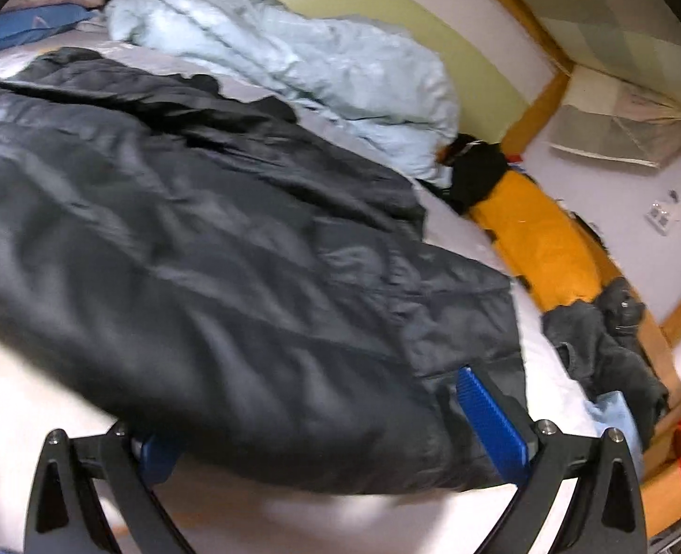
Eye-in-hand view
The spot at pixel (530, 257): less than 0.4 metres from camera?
no

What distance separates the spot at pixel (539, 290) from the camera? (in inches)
22.0 inches

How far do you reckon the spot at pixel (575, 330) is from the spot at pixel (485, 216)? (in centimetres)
49.2 centimetres

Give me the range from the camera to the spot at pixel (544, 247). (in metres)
0.581 metres

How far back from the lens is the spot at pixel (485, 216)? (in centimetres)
78.5 centimetres

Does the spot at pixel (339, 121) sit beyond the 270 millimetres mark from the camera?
yes

